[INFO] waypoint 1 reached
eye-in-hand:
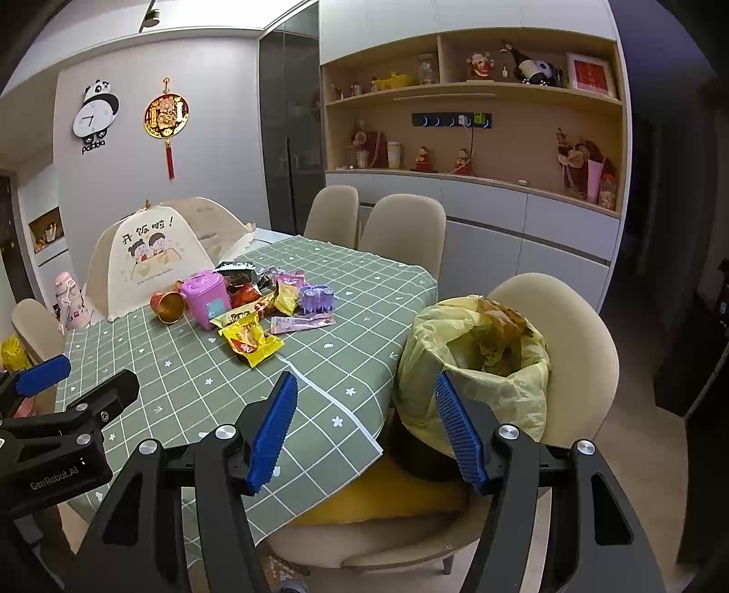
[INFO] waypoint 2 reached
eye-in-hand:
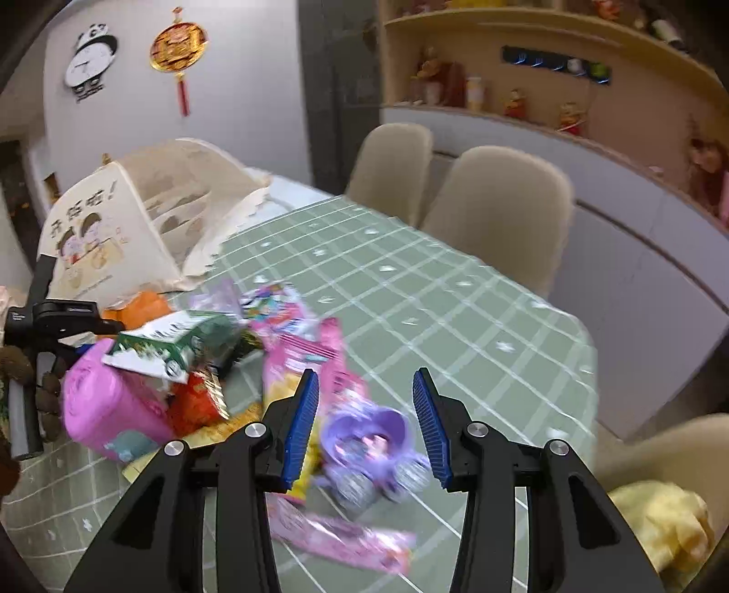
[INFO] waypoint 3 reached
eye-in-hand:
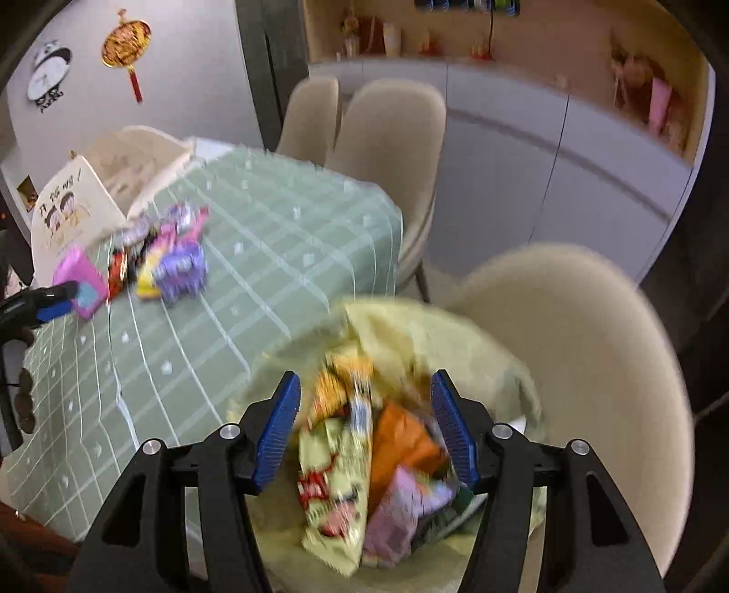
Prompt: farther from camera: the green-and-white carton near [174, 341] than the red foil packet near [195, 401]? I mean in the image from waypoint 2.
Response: Nope.

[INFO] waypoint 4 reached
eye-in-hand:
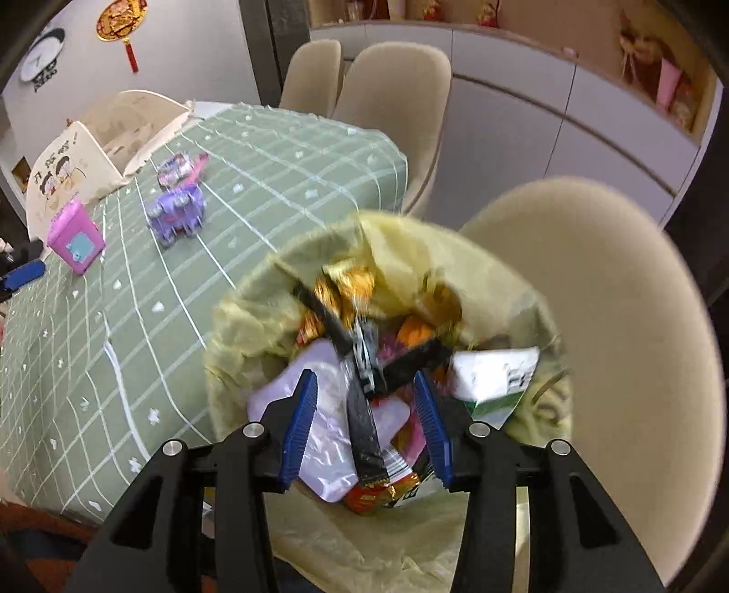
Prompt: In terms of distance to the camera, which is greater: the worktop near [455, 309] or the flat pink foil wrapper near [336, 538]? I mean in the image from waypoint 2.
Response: The worktop.

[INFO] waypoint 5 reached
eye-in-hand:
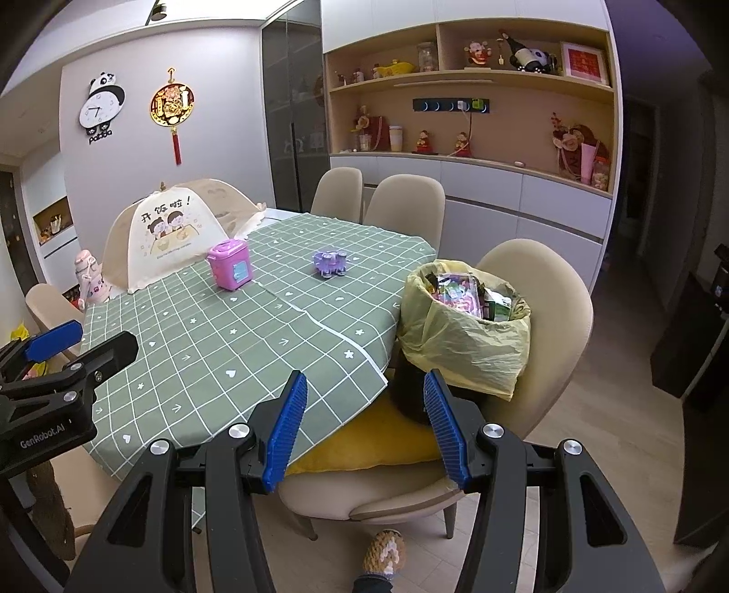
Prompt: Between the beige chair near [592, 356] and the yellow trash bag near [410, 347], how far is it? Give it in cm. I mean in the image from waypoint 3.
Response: 13 cm.

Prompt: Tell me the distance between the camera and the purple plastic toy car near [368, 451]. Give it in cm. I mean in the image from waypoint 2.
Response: 17 cm.

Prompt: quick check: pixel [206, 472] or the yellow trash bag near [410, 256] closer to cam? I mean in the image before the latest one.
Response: Pixel [206, 472].

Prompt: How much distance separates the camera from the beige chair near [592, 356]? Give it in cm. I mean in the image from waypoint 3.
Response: 14 cm.

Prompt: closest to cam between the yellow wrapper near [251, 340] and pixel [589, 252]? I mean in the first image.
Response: The yellow wrapper near [251, 340].

